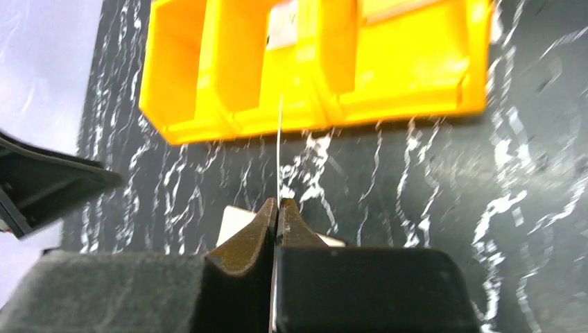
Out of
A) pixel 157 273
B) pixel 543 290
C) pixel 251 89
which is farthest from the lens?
pixel 251 89

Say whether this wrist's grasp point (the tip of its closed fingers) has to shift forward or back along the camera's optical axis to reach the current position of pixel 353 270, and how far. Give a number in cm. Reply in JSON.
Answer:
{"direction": "back", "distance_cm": 11.7}

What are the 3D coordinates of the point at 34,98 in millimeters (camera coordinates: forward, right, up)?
(607, -532, 146)

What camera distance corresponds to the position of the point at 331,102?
0.825 ft

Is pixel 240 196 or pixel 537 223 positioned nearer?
pixel 537 223

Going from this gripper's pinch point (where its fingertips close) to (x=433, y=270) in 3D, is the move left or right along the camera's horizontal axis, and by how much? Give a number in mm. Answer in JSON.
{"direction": "right", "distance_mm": 23}

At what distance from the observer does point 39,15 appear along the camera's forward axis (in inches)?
23.83

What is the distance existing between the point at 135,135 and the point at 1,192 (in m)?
0.324

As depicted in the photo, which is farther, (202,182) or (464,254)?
(202,182)

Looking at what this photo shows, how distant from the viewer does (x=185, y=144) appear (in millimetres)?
435

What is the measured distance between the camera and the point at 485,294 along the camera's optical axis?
0.709ft

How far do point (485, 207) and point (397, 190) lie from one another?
66 mm

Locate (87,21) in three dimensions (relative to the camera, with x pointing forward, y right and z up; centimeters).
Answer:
(67.0, -46.8, 33.3)

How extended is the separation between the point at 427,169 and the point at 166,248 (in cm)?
36.3

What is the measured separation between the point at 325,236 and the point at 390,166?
0.295ft

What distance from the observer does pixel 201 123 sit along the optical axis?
13.78 inches

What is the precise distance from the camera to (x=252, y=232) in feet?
0.321

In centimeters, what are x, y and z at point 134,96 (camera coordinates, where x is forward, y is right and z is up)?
(53.8, -28.9, 13.1)

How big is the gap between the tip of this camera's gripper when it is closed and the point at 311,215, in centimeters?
16.0

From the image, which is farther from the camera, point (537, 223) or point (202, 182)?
point (202, 182)

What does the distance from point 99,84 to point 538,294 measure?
763 millimetres

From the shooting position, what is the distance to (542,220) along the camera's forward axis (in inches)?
8.01

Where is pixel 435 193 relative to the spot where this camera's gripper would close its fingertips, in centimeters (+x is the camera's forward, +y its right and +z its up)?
(9.4, 12.3, -0.2)

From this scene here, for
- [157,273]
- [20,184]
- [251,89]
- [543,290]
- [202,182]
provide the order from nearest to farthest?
[157,273], [543,290], [20,184], [251,89], [202,182]

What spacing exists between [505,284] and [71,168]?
0.346m

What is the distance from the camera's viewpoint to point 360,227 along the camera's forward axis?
0.902 ft

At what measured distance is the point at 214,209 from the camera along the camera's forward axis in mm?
384
